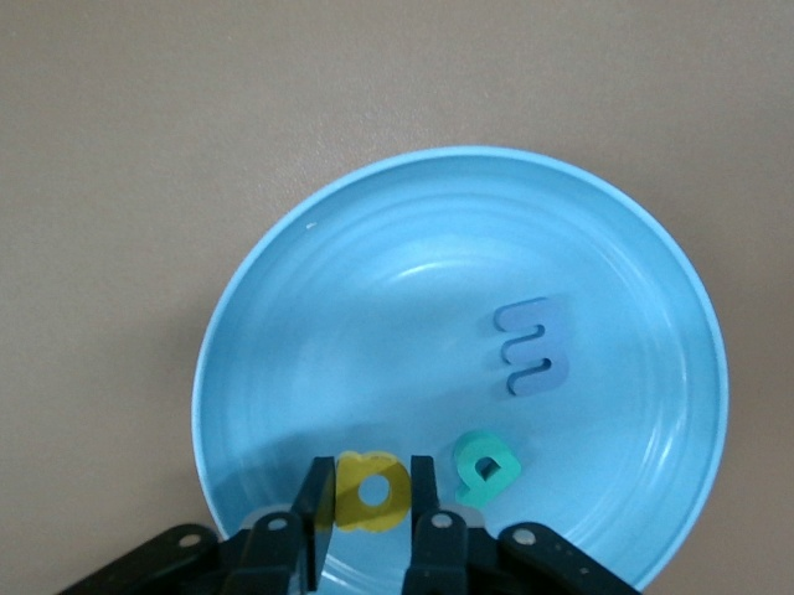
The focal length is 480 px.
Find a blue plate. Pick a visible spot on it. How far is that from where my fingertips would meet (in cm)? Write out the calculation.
Where the fingertips would meet: at (370, 484), depth ≈ 16.4 cm
Blue plate: at (354, 340), depth ≈ 18.8 cm
Forward = object depth − fingertip depth = 18.8 − 16.4 = 2.4 cm
Right of the fingertips ≈ -0.8 cm
Down from the fingertips ≈ -4.8 cm
Total distance = √(forward² + right² + down²) = √(2.4² + (-0.8)² + (-4.8)²) = 5.4 cm
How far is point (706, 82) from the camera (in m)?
0.190
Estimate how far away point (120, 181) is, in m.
0.181
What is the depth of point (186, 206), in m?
0.183
